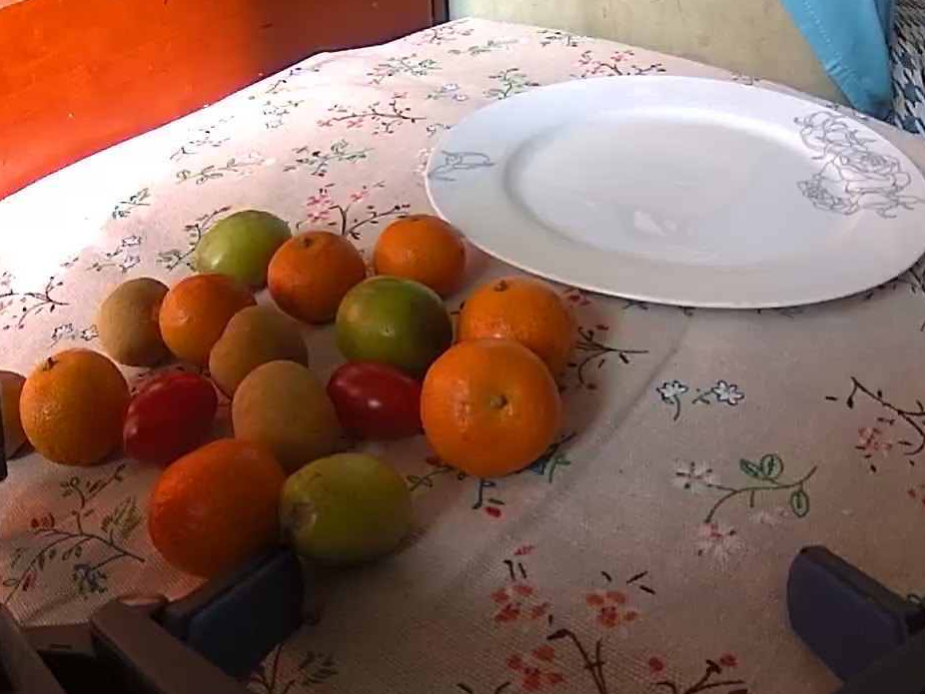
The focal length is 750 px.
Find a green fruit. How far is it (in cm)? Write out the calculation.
Pixel: (346, 508)
Edges: (332, 455), (358, 563)
Size in pixels = sqrt((358 - 332)^2 + (563 - 455)^2) = 111 px
True size ≈ 2.3 cm
Distance from the camera = focal length * true size / size in pixels = 750 * 2.3 / 111 = 15.5 cm
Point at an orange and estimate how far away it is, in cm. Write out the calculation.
Pixel: (490, 399)
Edges: (421, 408), (560, 408)
Size in pixels = 560 - 421 = 139 px
True size ≈ 3.2 cm
Distance from the camera = focal length * true size / size in pixels = 750 * 3.2 / 139 = 17.3 cm
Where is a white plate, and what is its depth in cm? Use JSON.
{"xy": [706, 193], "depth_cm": 28.5}
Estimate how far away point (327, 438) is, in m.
0.172
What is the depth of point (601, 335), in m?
0.222
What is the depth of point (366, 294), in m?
0.198
